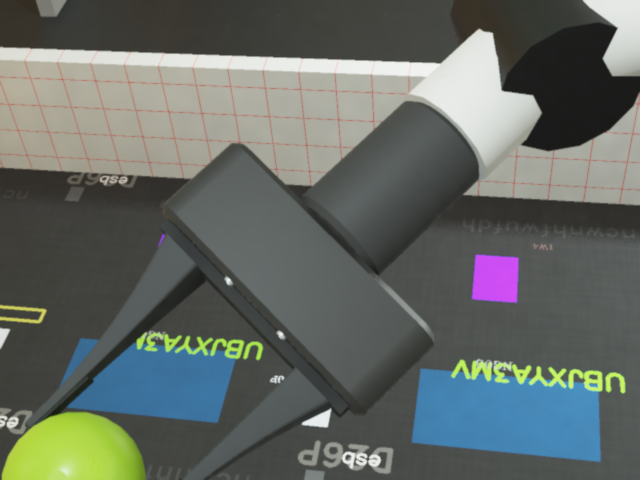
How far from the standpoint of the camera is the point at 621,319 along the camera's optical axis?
34.16 inches

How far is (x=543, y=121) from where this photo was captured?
18.51 inches

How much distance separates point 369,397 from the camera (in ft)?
1.410

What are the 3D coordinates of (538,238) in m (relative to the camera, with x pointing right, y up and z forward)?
(0.207, 0.001, 0.944)

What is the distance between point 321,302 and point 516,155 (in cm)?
55.4

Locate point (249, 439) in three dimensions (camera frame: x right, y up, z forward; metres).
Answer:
(-0.030, -0.086, 0.429)

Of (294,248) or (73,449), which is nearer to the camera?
(73,449)

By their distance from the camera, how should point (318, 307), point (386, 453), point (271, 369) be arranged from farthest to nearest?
point (271, 369), point (386, 453), point (318, 307)

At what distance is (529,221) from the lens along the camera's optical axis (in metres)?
0.961

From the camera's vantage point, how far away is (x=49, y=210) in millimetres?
1024

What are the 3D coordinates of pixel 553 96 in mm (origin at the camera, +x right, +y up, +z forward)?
(108, 66, 461)

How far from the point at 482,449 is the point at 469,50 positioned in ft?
1.355

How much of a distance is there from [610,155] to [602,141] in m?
0.019

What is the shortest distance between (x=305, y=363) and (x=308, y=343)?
0.037 ft

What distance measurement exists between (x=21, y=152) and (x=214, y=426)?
16.22 inches

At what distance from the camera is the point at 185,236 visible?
0.455 meters

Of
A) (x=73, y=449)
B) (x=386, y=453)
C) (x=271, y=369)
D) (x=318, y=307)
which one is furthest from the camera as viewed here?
(x=271, y=369)

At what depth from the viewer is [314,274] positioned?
441mm

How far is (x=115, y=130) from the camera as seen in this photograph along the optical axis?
3.320 ft

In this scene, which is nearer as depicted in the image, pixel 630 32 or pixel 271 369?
pixel 630 32

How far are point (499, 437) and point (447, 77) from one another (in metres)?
0.415

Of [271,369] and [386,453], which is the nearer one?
[386,453]

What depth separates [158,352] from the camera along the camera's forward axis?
88.0 centimetres
